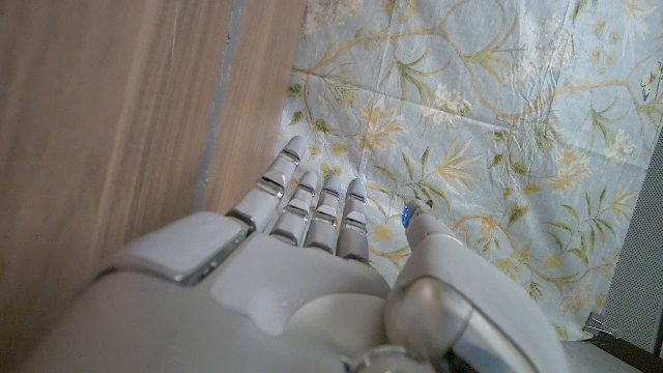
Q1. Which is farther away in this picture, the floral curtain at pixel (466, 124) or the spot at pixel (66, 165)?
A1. the floral curtain at pixel (466, 124)

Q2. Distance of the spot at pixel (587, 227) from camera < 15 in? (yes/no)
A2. no

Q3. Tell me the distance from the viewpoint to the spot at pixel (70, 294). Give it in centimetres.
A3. roughly 10.9 cm

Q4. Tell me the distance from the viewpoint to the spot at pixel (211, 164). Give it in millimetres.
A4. roughly 218 mm

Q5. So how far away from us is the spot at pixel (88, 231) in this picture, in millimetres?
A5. roughly 111 mm

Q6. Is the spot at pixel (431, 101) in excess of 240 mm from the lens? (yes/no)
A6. yes

